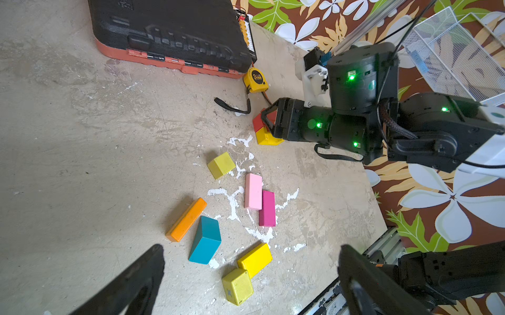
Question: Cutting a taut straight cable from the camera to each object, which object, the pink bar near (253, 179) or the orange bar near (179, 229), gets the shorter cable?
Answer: The orange bar.

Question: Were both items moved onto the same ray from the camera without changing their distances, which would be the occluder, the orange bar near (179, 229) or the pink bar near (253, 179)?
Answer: The orange bar.

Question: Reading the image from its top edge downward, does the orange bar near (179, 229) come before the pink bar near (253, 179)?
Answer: No.

